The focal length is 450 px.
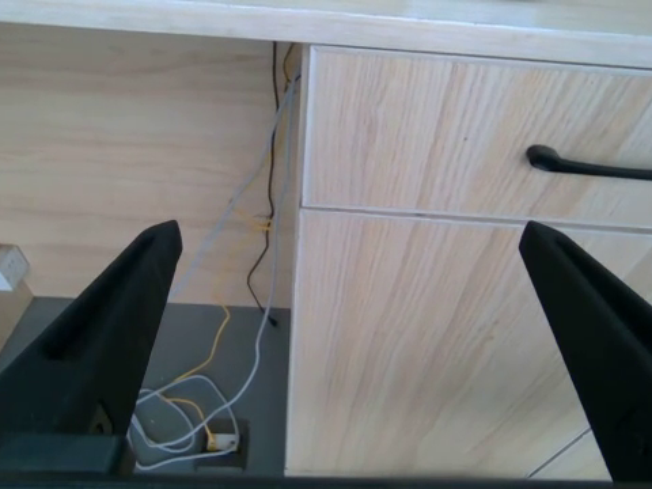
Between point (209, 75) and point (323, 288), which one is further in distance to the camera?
point (209, 75)

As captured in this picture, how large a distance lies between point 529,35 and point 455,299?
0.817 ft

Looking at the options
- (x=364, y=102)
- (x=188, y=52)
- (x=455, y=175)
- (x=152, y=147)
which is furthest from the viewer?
(x=152, y=147)

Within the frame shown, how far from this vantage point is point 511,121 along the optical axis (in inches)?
12.01

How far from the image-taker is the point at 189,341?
1.24 m

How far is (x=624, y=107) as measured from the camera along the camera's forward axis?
0.30 metres

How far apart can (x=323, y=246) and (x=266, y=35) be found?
0.18 meters

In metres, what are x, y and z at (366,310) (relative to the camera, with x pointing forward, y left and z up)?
(0.461, -0.041, -0.068)

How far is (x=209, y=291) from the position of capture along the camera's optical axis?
50.55 inches

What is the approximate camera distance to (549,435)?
2.182 feet

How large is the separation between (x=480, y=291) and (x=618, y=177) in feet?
0.52

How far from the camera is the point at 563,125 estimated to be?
0.31m

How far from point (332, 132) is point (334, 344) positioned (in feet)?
0.89

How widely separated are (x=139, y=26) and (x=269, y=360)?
41.12 inches

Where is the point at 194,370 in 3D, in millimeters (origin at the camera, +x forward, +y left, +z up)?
(1191, 341, -332)

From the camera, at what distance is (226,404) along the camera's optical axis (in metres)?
1.14

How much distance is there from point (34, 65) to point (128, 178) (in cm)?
26.9

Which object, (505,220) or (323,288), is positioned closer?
(505,220)

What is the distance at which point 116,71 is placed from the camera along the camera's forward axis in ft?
2.81

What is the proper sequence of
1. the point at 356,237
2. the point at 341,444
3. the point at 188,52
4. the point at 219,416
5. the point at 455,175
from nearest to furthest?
the point at 455,175, the point at 356,237, the point at 341,444, the point at 188,52, the point at 219,416

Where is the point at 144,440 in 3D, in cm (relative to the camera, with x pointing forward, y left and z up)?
(107.3, 42.7, -46.5)

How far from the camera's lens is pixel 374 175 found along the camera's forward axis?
0.34 metres

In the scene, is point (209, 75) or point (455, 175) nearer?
point (455, 175)
